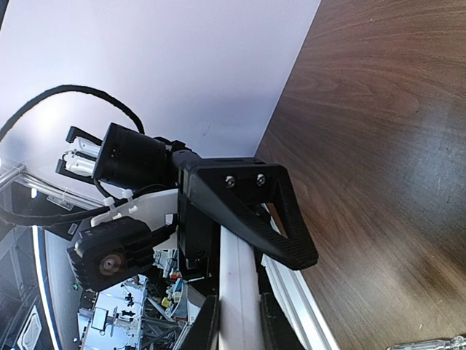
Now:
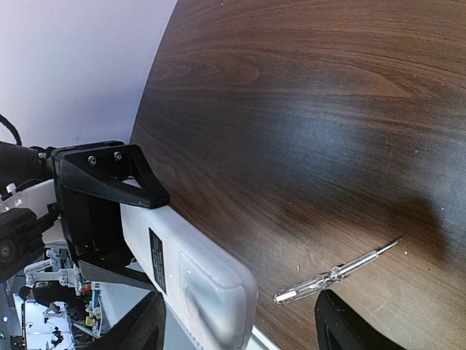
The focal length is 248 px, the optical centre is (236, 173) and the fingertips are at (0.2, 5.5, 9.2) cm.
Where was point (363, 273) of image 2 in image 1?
out of view
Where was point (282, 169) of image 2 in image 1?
[432, 218]
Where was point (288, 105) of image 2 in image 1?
[448, 147]
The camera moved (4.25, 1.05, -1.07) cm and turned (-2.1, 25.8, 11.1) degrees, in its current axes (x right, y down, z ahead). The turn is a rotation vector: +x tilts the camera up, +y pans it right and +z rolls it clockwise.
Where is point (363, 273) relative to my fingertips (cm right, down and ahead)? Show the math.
Same point in image 1: out of view, so can't triangulate
Estimated depth ≈ 16.9 cm
Right of the camera ≈ 10.2 cm
Down from the camera ≈ 8.0 cm
From the fingertips = (right, down, depth) − fingertips = (10.2, 8.0, 16.9) − (0.2, 5.5, 9.2) = (10.0, 2.5, 7.7) cm
Between the fingers? no
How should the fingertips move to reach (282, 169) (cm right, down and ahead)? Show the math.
Same point in image 1: (432, 218)
Lens distortion: too large to triangulate
Estimated depth ≈ 24.5 cm
Right of the camera = (x − centre x) × depth ÷ focal length = (282 − 236) × 24.5 ÷ 248 = 4.5 cm
Down from the camera = (y − centre y) × depth ÷ focal length = (169 − 173) × 24.5 ÷ 248 = -0.4 cm
From the fingertips = (right, down, depth) − fingertips = (4.5, -0.4, 24.5) − (0.2, 5.5, 9.2) = (4.3, -5.9, 15.3) cm
Between the fingers? no
